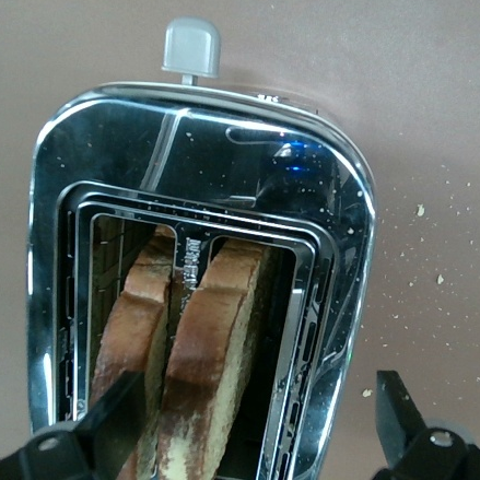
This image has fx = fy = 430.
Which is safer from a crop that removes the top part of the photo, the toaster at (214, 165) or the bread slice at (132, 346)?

the bread slice

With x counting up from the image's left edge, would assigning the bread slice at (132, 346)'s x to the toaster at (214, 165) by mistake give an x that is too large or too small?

too small

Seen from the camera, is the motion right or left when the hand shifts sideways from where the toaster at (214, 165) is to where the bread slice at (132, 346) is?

left

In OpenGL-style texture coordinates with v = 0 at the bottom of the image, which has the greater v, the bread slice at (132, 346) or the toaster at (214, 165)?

the toaster

